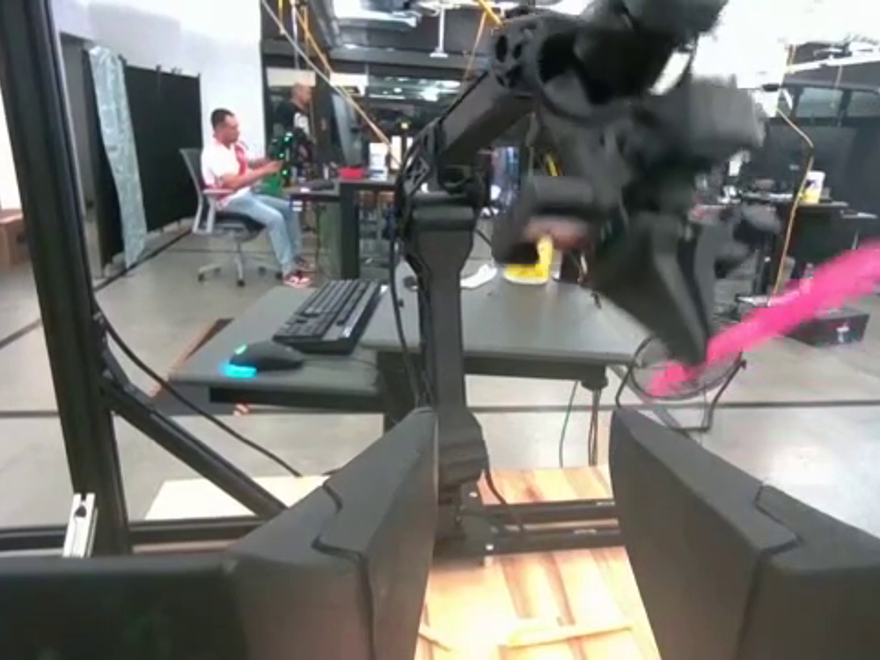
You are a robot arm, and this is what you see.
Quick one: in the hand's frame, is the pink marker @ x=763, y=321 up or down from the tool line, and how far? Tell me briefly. Go 3.8cm down.
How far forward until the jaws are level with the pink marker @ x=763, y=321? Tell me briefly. Approx. 17.2cm.
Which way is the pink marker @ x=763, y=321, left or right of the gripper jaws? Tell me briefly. I'd say right.
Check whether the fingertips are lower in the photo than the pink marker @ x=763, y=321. Yes.
